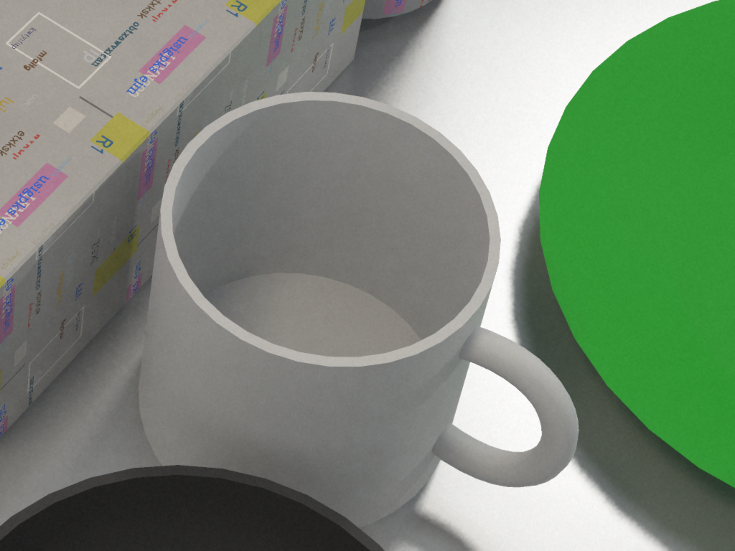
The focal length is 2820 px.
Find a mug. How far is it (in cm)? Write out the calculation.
Location: (332, 277)
Endpoints: (282, 94), (383, 517)
Span in pixels = sqrt((383 - 282)**2 + (517 - 94)**2) = 435 px
True span ~ 12.2 cm
Depth = focal length * true span / span in pixels = 2820 * 12.2 / 435 = 79.1 cm
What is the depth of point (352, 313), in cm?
82.7
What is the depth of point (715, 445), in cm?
80.1
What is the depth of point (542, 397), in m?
0.739
